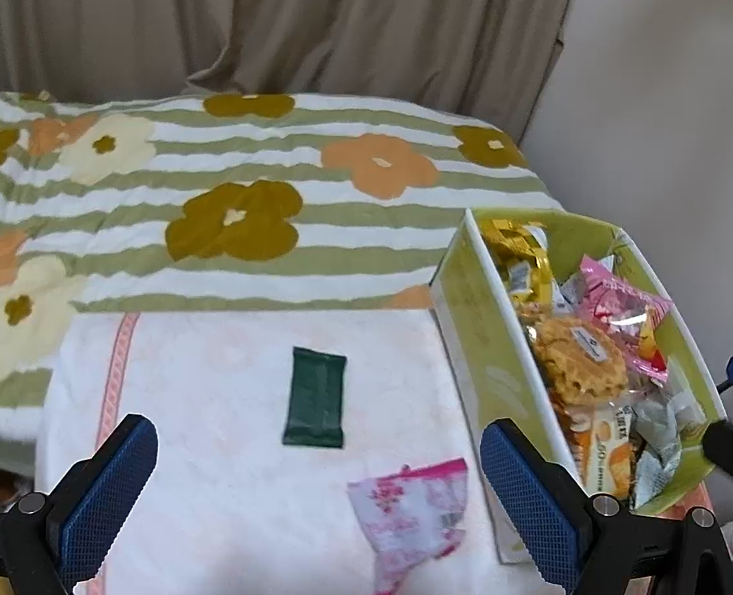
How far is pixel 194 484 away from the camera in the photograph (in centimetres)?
28.3

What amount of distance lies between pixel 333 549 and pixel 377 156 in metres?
0.904

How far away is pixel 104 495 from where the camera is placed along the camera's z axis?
67 mm

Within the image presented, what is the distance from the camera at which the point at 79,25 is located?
86.3cm

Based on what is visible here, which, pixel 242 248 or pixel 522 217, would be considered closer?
pixel 522 217

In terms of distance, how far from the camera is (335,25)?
3.648 feet

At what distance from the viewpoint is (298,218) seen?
2.609 feet

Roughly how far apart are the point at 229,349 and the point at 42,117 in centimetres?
118.8

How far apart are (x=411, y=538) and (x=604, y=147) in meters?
1.186

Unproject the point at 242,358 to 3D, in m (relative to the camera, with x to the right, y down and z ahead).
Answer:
(-0.119, 0.059, 0.370)

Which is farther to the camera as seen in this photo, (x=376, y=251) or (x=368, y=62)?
(x=368, y=62)

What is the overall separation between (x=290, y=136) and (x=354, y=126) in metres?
0.187

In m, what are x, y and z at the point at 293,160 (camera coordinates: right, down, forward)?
(-0.171, -0.333, 0.920)

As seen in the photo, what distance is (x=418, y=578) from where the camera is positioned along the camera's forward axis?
26.7 centimetres

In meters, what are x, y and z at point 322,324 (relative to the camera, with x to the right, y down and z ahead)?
(-0.046, 0.028, 0.416)

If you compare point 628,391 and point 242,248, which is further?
point 242,248

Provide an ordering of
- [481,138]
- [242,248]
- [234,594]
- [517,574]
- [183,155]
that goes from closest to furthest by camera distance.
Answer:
[234,594]
[517,574]
[242,248]
[183,155]
[481,138]

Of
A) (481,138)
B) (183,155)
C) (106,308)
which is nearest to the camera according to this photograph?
(106,308)

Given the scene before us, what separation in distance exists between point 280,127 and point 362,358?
0.834 m

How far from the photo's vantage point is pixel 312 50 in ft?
3.888

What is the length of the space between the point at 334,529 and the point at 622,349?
0.305 metres

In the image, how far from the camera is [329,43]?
1.166 m

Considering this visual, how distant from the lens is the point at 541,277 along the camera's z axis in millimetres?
330
